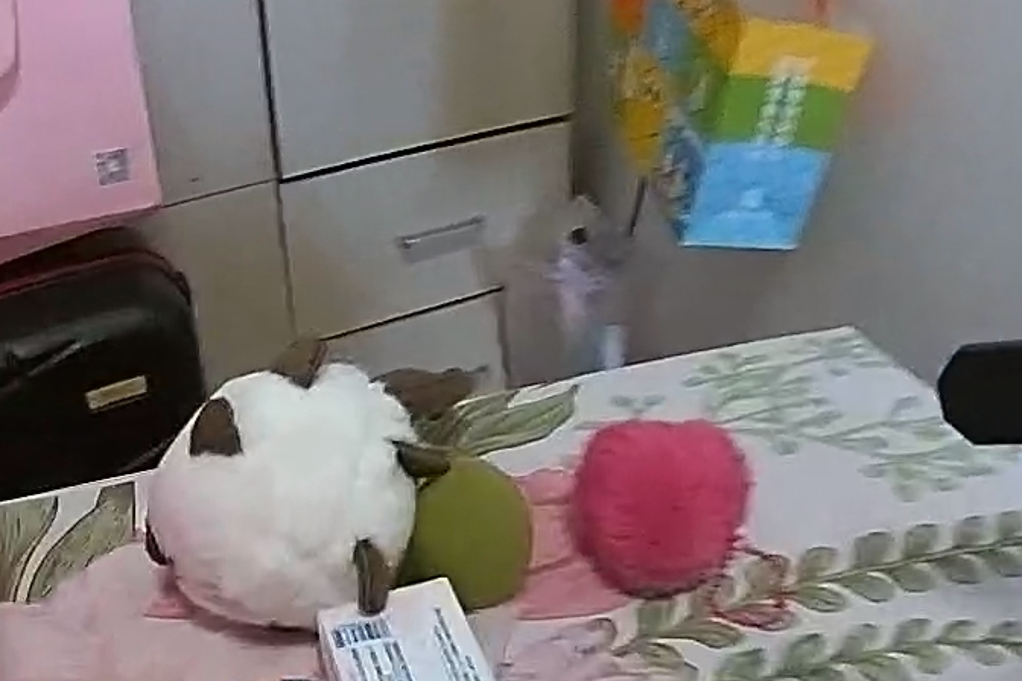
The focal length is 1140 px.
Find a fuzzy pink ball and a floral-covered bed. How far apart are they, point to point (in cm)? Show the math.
Fuzzy pink ball: pixel (666, 508), depth ≈ 33.9 cm
Floral-covered bed: pixel (872, 599), depth ≈ 34.7 cm
Gap in the image plane ≈ 7.5 cm
Depth gap = 34.7 - 33.9 = 0.8 cm
Total distance = √(gap in the image plane² + depth gap²) = √(7.5² + 0.8²) = 7.5 cm
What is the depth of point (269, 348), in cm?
115.7
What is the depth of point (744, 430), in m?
0.434
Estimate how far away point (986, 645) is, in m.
0.328
